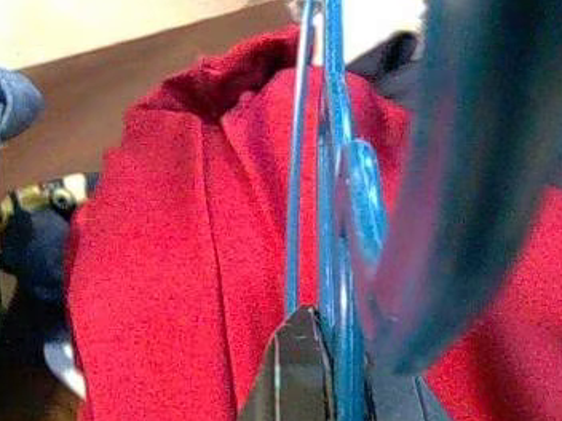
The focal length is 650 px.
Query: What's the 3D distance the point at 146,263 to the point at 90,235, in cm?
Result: 3.8 centimetres.
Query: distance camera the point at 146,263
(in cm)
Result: 22.5 centimetres.
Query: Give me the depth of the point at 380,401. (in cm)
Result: 7.5 centimetres.
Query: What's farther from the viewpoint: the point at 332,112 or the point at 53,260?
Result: The point at 53,260.
